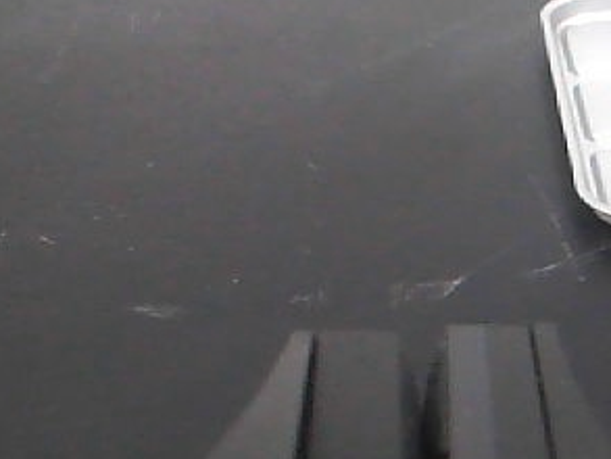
Looking at this photo, what's the depth of the point at (220,376)? (in millimetres) Answer in JSON.
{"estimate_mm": 320}
Which is more close to camera, the point at (574,443) or the point at (99,288)? Answer in JSON.
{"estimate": "point at (574,443)"}
Tell me the distance from the camera to the point at (265,328). (in millimetres) Answer in JSON.
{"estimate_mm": 332}
Are the camera and the point at (422,266) less than 250 millimetres apart? Answer in JSON.
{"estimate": false}
Depth to the point at (576,155), please. (in millimetres) Answer in JSON.
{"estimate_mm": 348}
Depth of the point at (345,230) from the viewer? (in millimetres) Answer in JSON.
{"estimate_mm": 360}
How far is the point at (265,328) located from the point at (345,230)? (in millimetres) Answer in JSON.
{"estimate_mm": 49}
